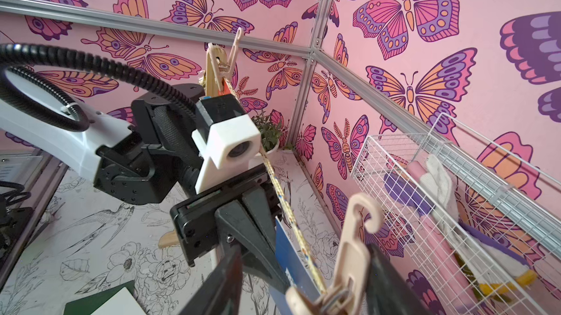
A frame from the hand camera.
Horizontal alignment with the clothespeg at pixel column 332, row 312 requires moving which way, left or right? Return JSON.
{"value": "right"}

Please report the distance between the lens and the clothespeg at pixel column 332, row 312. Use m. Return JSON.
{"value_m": 0.084}

